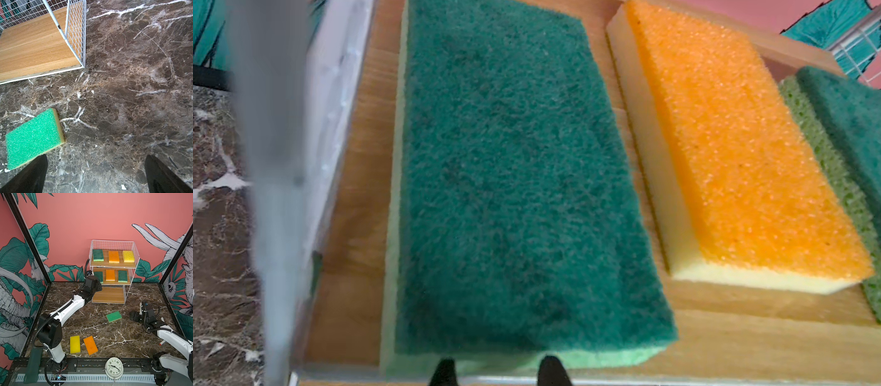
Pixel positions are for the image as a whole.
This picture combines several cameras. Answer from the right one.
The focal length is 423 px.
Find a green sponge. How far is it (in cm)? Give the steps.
Pixel: (516, 178)
Opposite edges: (395, 172), (634, 187)
Size in the image = sqrt((634 - 395)^2 + (187 - 172)^2) = 239 px
Actual size: about 7.3 cm
Distance = focal length * actual size / size in the image = 423 * 7.3 / 239 = 12.9 cm
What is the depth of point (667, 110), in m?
0.156
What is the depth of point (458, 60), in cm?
14.1
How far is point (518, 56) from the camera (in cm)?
15.1
